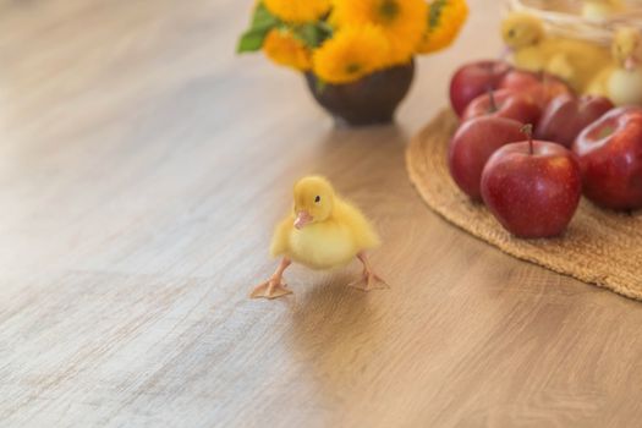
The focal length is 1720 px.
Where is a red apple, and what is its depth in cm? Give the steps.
Pixel: (532, 187)
Opposite edges: (488, 160), (574, 213)
Size in the image = √((574 − 488)² + (213 − 160)²) = 101 px
Physical size ≈ 7.8 cm
Distance = focal length × physical size / size in the image = 1720 × 7.8 / 101 = 132.8 cm
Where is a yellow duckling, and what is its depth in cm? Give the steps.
Pixel: (321, 236)
Opposite edges: (250, 295), (360, 210)
Size in the image = √((360 − 250)² + (295 − 210)²) = 139 px
Physical size ≈ 10.3 cm
Distance = focal length × physical size / size in the image = 1720 × 10.3 / 139 = 127.5 cm
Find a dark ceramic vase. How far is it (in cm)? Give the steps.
Pixel: (365, 95)
Opposite edges: (317, 102), (409, 87)
Size in the image = √((409 − 317)² + (102 − 87)²) = 93 px
Physical size ≈ 8.8 cm
Distance = focal length × physical size / size in the image = 1720 × 8.8 / 93 = 162.8 cm
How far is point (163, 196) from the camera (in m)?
1.536
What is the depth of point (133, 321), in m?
1.296
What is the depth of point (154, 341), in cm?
126.2
